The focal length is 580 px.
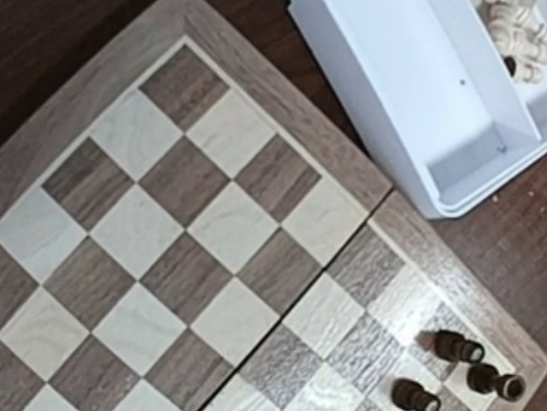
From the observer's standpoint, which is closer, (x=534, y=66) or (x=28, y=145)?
(x=28, y=145)

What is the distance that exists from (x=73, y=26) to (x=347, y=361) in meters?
0.212

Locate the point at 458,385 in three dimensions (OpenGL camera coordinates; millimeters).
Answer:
(95, -93, -280)

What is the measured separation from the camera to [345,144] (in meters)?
0.274

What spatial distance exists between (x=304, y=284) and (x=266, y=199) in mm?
42

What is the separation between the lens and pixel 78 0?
0.892ft

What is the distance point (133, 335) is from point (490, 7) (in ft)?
0.873

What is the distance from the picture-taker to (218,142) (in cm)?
25.9

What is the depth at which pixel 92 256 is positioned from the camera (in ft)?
0.792

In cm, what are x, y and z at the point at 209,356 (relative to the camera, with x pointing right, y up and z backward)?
(-2.8, -6.7, -25.0)

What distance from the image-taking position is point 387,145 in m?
0.278

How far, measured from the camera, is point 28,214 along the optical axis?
0.775ft

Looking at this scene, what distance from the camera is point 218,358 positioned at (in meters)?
0.251

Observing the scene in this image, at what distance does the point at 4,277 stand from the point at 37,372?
43mm

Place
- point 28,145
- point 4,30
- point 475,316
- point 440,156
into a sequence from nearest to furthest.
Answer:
point 28,145 → point 4,30 → point 475,316 → point 440,156

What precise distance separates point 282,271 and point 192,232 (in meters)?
0.044

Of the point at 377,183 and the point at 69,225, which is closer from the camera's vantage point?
the point at 69,225

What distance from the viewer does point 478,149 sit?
31.6cm

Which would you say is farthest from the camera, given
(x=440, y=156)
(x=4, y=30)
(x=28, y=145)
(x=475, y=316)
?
(x=440, y=156)

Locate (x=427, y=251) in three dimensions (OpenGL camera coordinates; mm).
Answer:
(76, -23, -280)

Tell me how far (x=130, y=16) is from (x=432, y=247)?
19.1 cm

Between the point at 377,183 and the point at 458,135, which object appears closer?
the point at 377,183

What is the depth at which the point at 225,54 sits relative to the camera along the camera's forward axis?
26.3cm
